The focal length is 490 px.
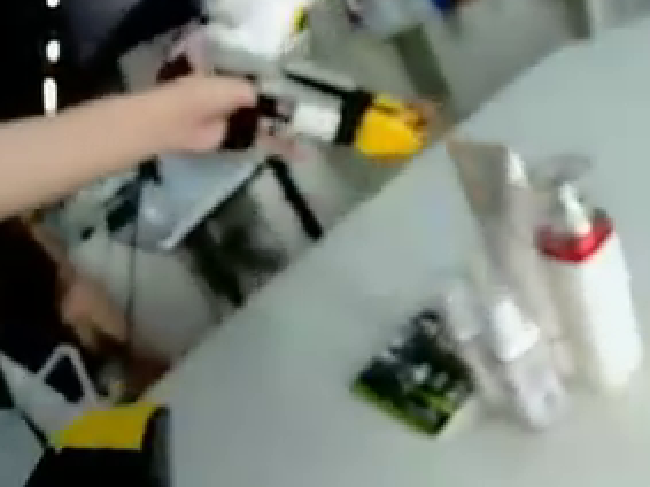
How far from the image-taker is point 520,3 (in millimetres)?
2274

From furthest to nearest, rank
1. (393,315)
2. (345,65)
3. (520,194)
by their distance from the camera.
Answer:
(345,65) → (393,315) → (520,194)

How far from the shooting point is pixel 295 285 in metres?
0.65

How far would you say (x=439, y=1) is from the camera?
108.34 inches

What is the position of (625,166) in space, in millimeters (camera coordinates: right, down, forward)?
(342, -84, 477)

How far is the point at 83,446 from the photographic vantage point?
0.09 metres

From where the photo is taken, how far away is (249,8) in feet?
1.06

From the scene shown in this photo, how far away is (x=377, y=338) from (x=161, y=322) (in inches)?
57.26

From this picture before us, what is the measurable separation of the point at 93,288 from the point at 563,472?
5.659 feet

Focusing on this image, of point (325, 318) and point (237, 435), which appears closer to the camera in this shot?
point (237, 435)

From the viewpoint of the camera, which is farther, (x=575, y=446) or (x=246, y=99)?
(x=246, y=99)

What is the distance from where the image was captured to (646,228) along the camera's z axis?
380mm

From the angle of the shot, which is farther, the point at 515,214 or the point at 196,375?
the point at 196,375

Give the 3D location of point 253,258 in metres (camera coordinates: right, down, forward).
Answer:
(-0.331, 0.072, 2.253)

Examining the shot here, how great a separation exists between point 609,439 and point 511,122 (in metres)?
0.62

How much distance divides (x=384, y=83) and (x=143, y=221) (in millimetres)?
3270

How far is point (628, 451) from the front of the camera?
236 mm

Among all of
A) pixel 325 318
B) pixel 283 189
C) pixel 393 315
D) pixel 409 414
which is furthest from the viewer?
pixel 283 189

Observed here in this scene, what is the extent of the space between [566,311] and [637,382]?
84mm

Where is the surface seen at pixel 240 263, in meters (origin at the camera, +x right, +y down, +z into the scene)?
(-0.391, 0.093, 2.217)

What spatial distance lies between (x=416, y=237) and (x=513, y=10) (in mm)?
2348

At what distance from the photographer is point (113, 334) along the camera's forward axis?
165.8 cm

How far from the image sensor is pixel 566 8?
211.8 cm
